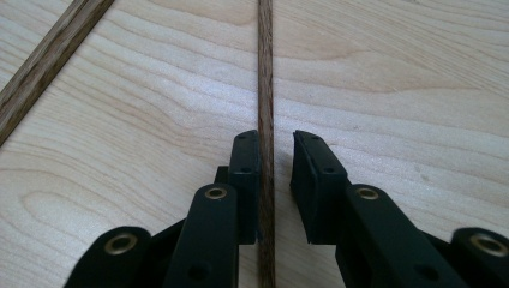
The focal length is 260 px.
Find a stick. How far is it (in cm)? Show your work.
Position in the image: (33, 78)
Opposite edges: (32, 53), (56, 73)
Size in pixels = sqrt((56 - 32)**2 + (73 - 53)**2) = 31 px
Physical size ~ 1.4 cm
Depth = focal length * physical size / size in pixels = 260 * 1.4 / 31 = 11.7 cm
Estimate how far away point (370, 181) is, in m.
0.11
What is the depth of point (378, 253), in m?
0.05
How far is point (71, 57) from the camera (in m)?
0.13
